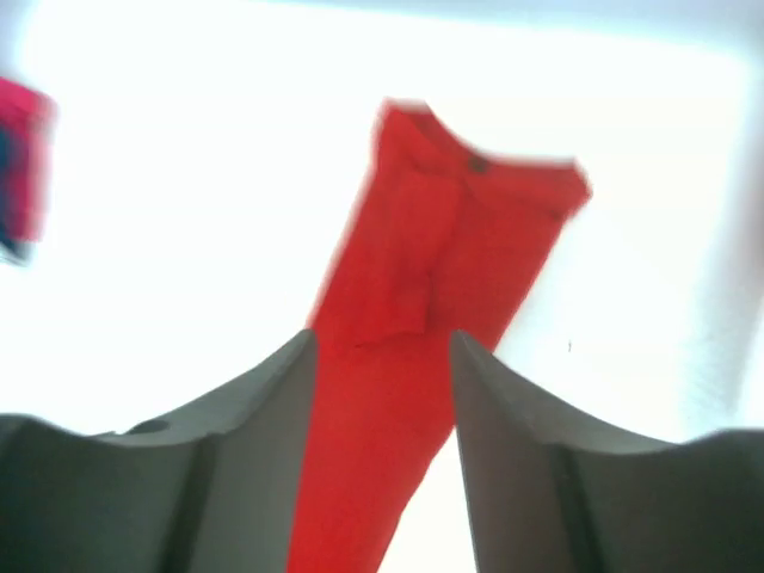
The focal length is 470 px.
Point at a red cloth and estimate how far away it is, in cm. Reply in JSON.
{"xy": [25, 108], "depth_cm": 62.9}
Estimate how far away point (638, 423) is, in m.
0.43
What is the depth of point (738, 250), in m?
0.43
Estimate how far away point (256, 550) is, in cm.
8.4
